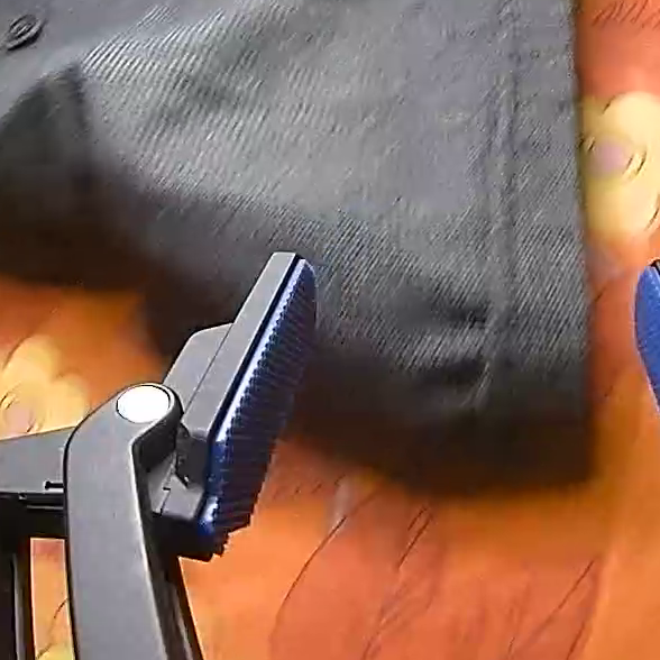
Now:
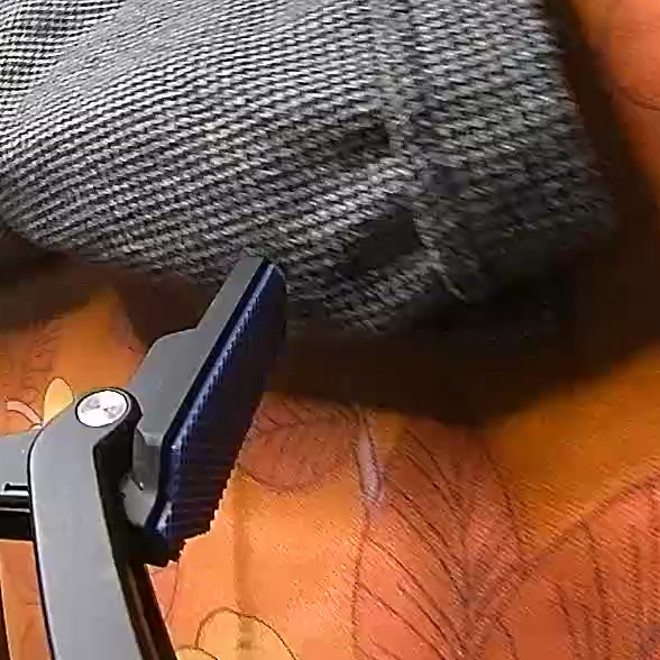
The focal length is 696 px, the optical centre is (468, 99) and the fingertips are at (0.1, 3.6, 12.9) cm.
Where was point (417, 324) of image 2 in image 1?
[436, 428]
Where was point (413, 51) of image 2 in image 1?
[510, 280]
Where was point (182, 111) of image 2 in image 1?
[337, 237]
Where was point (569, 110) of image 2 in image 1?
[582, 349]
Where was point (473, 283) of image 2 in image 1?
[490, 417]
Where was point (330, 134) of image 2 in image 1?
[448, 299]
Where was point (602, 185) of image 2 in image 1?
[582, 392]
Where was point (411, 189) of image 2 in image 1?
[486, 355]
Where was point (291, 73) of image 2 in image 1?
[427, 252]
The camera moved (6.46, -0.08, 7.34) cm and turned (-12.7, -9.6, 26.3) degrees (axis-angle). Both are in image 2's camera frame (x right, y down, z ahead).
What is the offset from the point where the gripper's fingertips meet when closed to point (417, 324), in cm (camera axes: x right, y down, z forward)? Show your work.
Same point in image 1: (436, 428)
Lens distortion: large, but it mostly cancels out here
Corrected for the turn = (436, 428) rotated by (12.7, 9.6, -26.3) degrees = (656, 220)
Shift in x = 656 - 417 = 239 px
Pixels from centre = 656 - 468 = 188 px
Depth = (focal length × move right - pixels from centre × move ahead) / shift = (696 × 6.46 - 188 × 7.34) / 239 = (4496.16 - 1379.92) / 239 = 3116.24 / 239 = 13.0 cm
Right of the camera ≈ -1.0 cm
Down from the camera ≈ 4.4 cm
From the fingertips = (right, down, depth) - fingertips = (-1.0, 4.4, 13.0) - (0.1, 3.6, 12.9) = (-1.1, 0.8, 0.1) cm
Would the fingertips close on that exact spot? yes
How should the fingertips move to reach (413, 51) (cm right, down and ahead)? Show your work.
Same point in image 1: (510, 280)
Lens distortion: small
Corrected for the turn = (510, 280) rotated by (12.7, 9.6, -26.3) degrees = (665, 66)
Shift in x = 665 - 413 = 252 px
Pixels from centre = 665 - 468 = 197 px
Depth = (focal length × move right - pixels from centre × move ahead) / shift = (696 × 6.46 - 197 × 7.34) / 252 = (4496.16 - 1445.98) / 252 = 3050.18 / 252 = 12.1 cm
Right of the camera = (x - centre x) × depth / focal length = (413 - 468) × 12.1 / 696 = -1.0 cm
Down from the camera = (y - centre y) × depth / focal length = (51 - 99) × 12.1 / 696 = -0.8 cm
From the fingertips = (right, down, depth) - fingertips = (-1.0, -0.8, 12.1) - (0.1, 3.6, 12.9) = (-1.1, -4.4, -0.8) cm
Would the fingertips close on that exact spot? no
